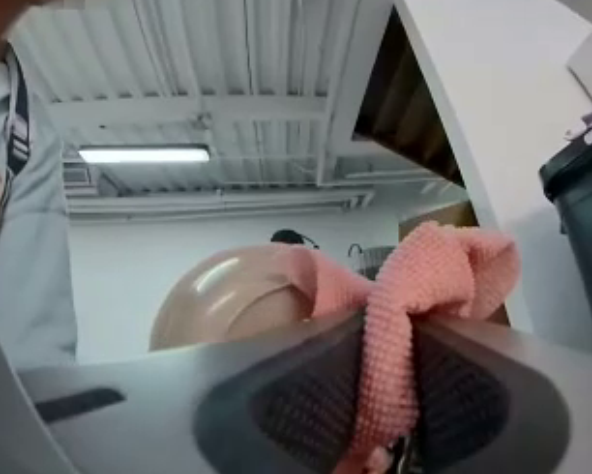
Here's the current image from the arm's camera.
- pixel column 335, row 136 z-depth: 2.48 meters
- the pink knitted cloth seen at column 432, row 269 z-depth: 0.10 meters
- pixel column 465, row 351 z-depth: 0.07 meters
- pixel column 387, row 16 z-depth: 1.31 meters
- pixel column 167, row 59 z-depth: 1.94 meters
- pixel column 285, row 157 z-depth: 3.20 meters
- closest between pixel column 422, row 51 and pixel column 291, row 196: pixel column 422, row 51
